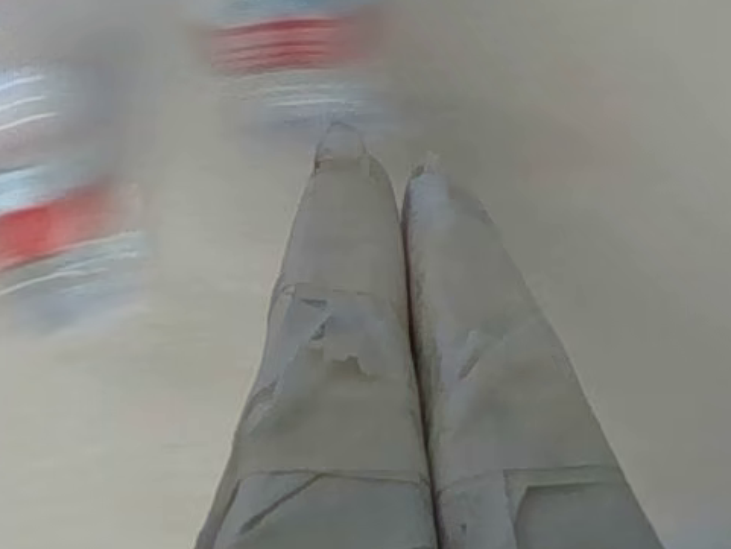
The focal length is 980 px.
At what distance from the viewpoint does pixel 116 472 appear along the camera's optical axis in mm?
447

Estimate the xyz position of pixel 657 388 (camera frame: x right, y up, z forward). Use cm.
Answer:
(13.3, -5.2, 46.0)

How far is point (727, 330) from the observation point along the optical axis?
478 mm

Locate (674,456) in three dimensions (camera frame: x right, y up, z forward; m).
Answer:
(0.135, -0.080, 0.439)

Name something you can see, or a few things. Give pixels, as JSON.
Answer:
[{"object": "bottles", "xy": [286, 3]}]

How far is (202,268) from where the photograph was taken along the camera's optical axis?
519mm

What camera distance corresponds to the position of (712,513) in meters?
0.422

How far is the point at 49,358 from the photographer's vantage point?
484 millimetres

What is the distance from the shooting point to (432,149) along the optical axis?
0.564m

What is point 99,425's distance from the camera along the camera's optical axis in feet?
1.515

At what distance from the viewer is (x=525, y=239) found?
51.9cm
